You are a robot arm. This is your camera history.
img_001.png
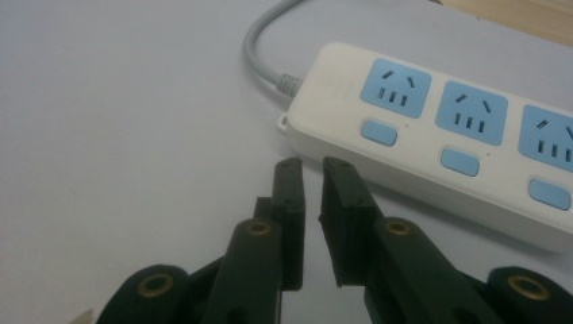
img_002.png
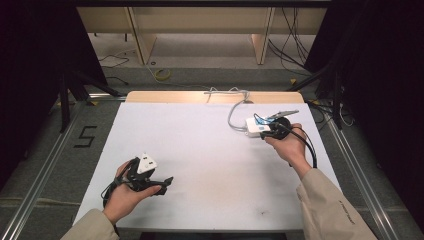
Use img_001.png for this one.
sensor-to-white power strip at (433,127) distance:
154 mm
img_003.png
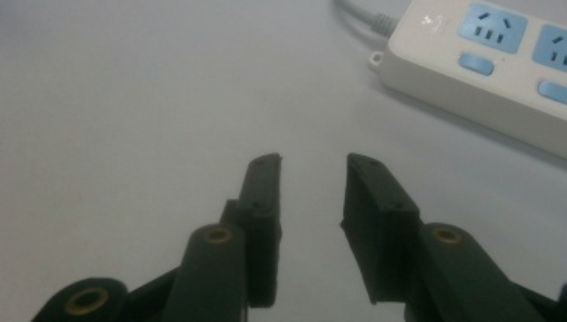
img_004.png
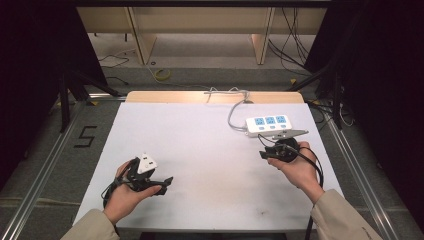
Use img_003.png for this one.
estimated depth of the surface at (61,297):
58 mm
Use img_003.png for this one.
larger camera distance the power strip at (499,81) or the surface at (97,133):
The surface at (97,133)
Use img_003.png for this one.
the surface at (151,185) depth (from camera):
192 mm
